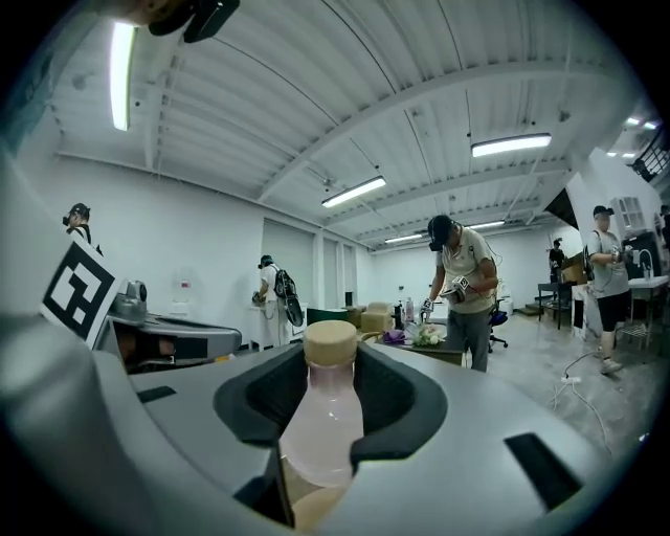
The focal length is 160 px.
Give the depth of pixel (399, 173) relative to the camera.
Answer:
2.22 m.
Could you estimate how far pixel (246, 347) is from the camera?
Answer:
2.35 m.
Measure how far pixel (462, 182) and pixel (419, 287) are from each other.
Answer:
3.18 m.
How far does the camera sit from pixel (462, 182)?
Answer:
2.06 m.
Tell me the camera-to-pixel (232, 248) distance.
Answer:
2.41 m.
